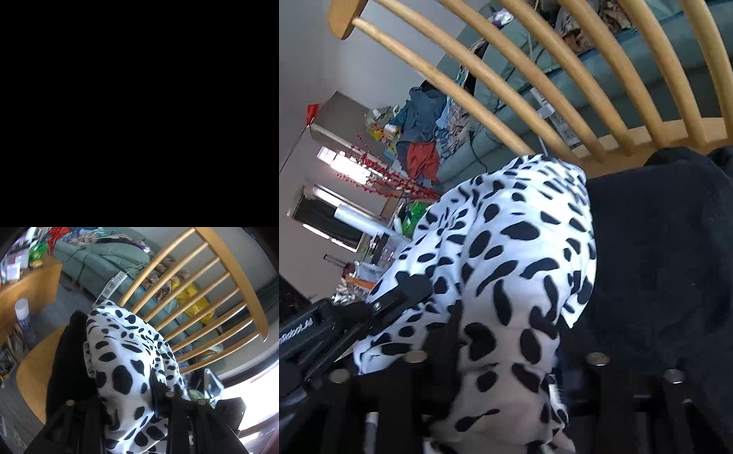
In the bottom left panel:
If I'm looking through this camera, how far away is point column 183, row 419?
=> 2.2 in
